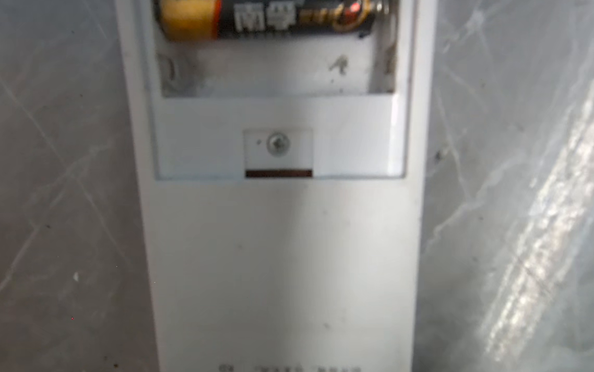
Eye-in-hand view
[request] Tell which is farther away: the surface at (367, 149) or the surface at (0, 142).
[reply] the surface at (0, 142)
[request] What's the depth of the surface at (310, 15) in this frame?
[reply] 6.8cm
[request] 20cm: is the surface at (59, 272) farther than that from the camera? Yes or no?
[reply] no
